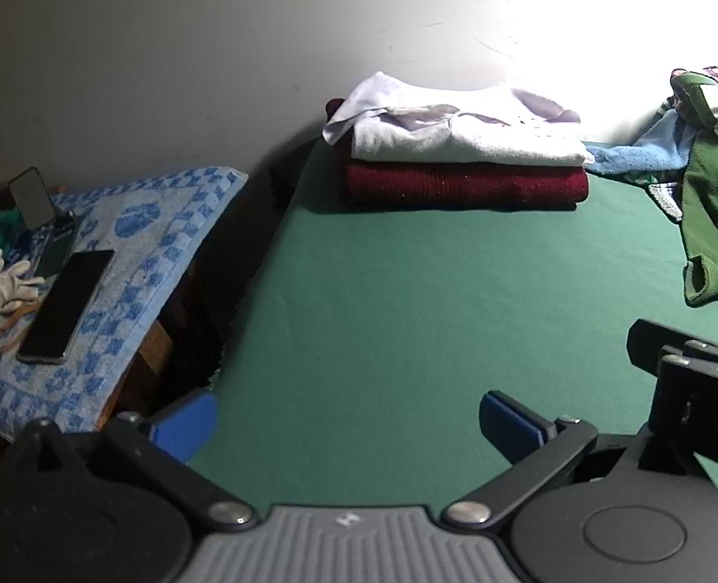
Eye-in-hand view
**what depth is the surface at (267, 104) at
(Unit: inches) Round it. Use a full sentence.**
The range from the camera to the surface at (267, 104) is 22 inches.

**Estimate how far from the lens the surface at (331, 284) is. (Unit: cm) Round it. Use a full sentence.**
Relative to the camera, the surface at (331, 284) sits at a depth of 36 centimetres.

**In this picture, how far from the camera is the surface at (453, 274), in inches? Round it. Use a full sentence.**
The range from the camera to the surface at (453, 274) is 14 inches.

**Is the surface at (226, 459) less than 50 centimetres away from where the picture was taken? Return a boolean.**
True

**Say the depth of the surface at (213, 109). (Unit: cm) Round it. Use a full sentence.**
The estimated depth of the surface at (213, 109) from the camera is 56 centimetres.

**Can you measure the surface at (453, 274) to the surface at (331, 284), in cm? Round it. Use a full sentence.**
The direct distance between the surface at (453, 274) and the surface at (331, 284) works out to 11 centimetres.

